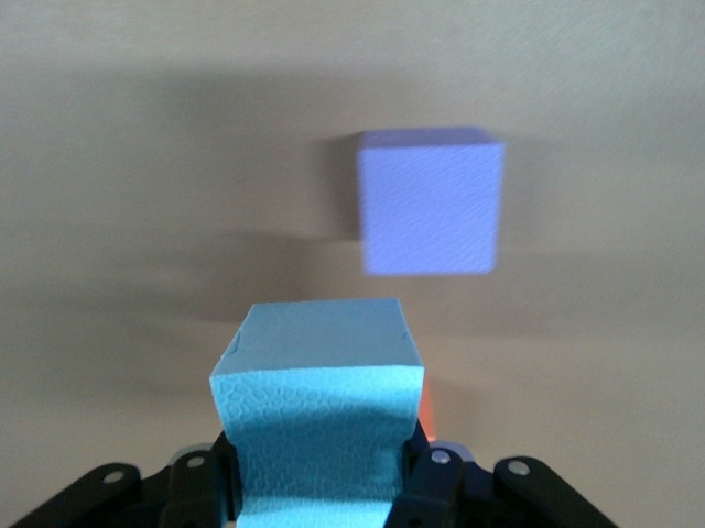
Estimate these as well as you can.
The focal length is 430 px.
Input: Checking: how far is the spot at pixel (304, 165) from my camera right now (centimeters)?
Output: 24.4 cm
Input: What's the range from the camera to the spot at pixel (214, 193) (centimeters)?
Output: 25.4 cm
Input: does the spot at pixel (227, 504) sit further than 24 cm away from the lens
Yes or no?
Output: no
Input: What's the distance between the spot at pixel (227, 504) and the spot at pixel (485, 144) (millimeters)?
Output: 161 mm
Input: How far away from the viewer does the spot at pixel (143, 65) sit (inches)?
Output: 8.9 in
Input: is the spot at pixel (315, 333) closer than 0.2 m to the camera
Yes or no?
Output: yes
